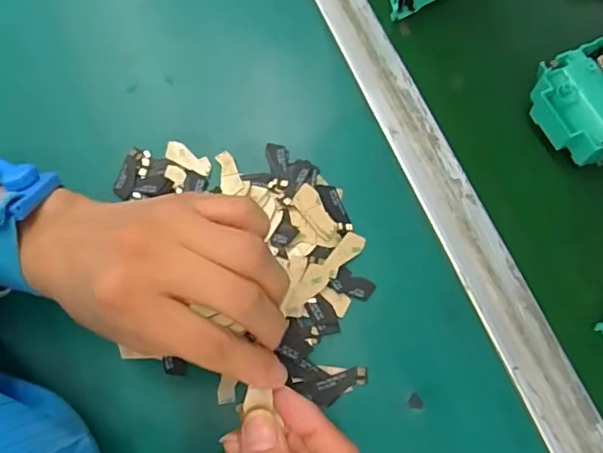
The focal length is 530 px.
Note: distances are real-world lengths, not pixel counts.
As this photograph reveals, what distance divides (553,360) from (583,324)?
0.163 ft

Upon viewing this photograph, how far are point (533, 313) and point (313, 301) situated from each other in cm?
13.7

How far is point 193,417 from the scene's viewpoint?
0.32 m

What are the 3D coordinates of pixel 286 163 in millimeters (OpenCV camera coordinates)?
(-11, -43, 368)

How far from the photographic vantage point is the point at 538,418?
0.31 m

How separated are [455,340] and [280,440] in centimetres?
14.1

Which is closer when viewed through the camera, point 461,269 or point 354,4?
point 461,269

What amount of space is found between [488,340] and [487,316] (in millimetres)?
15

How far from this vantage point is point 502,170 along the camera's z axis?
37.6 cm

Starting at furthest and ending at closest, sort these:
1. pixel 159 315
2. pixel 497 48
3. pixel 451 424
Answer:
pixel 497 48
pixel 451 424
pixel 159 315

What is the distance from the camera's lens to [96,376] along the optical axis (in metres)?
0.33

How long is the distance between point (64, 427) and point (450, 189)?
0.873 ft

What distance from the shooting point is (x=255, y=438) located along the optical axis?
0.24m

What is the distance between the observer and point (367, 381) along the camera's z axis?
0.32 m

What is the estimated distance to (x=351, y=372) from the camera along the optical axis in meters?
0.32

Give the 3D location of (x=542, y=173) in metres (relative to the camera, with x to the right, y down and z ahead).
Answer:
(0.169, -0.037, 0.374)

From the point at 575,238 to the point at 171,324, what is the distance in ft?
0.94

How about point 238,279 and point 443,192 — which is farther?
point 443,192

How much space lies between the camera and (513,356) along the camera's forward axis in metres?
0.32

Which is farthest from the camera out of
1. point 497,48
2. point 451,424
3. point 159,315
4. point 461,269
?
point 497,48

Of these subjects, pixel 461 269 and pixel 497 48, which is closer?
pixel 461 269

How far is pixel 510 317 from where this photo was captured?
0.33 metres

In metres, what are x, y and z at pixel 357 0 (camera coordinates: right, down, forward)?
(0.044, -0.176, 0.415)
